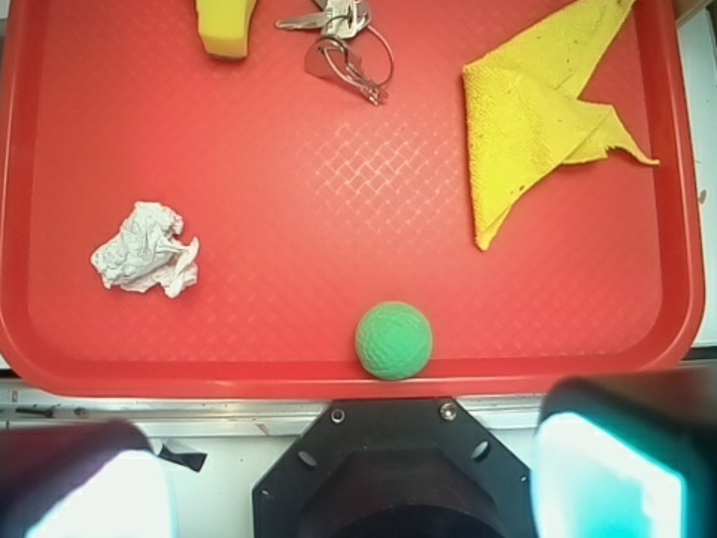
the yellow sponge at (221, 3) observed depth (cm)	31
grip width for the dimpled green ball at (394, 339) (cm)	4
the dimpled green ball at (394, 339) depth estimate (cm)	28
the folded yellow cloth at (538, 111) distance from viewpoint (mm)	321
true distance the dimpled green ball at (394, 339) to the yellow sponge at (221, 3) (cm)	24
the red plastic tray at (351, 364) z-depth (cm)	31
